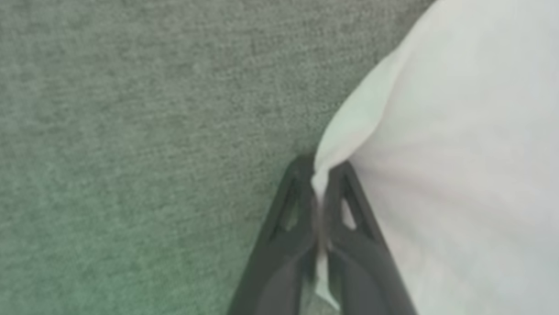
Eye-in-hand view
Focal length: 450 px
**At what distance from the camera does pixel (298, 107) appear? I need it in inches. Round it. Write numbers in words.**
three inches

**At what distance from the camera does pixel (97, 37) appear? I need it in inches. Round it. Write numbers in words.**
three inches

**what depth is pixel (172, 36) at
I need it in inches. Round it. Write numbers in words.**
three inches

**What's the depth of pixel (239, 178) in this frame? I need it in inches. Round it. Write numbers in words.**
four inches

